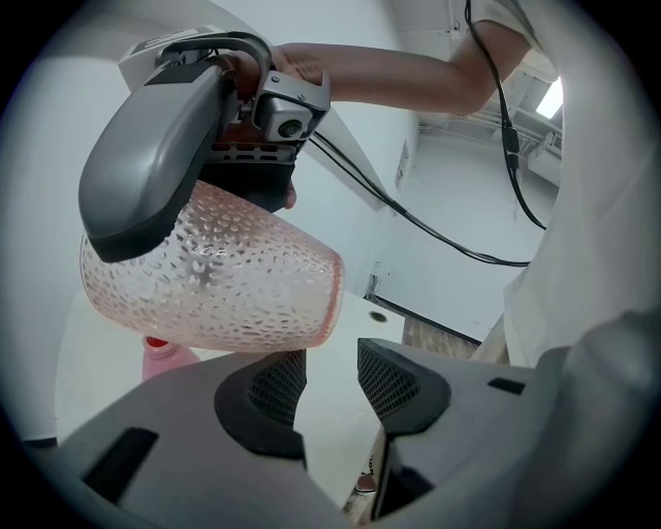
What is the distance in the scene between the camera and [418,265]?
6.994 feet

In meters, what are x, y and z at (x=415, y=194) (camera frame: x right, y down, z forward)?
(1.275, -1.082, 2.115)

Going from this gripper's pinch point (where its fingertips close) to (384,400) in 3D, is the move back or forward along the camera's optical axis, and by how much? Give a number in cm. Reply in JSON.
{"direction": "back", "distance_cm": 5.5}

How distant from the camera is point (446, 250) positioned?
1942 millimetres

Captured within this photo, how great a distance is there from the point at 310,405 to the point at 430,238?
2.436m

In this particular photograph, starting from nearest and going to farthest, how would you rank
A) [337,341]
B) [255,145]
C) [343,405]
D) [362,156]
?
[255,145] → [343,405] → [337,341] → [362,156]

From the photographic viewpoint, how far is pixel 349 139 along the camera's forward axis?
70.4 centimetres

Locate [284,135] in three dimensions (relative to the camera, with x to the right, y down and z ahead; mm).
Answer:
(-39, -106, 103)

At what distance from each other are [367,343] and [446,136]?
10.840ft

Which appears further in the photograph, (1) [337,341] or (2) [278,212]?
(2) [278,212]

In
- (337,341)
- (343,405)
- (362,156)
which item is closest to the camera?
(343,405)

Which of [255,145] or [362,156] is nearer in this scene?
[255,145]

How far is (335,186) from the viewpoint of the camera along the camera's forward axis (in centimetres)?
96.4

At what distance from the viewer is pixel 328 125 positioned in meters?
0.610

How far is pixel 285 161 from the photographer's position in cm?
12.4

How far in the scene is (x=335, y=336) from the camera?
0.358 meters

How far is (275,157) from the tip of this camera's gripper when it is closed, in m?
0.162

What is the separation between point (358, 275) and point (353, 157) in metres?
1.413

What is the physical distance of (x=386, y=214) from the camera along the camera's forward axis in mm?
2048

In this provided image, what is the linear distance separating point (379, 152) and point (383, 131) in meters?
0.173

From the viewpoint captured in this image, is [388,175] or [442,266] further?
[442,266]

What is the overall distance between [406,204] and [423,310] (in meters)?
1.652

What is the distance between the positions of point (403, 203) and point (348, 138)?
183.3 centimetres

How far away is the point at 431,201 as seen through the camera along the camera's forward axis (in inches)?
79.49

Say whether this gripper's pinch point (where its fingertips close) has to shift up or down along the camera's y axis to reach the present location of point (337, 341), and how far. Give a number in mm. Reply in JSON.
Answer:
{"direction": "down", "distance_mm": 126}

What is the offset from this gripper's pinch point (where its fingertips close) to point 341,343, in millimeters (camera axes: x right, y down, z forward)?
(12, 130, 230)

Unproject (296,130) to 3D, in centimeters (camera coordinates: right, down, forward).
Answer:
(-2.9, -11.1, 10.3)
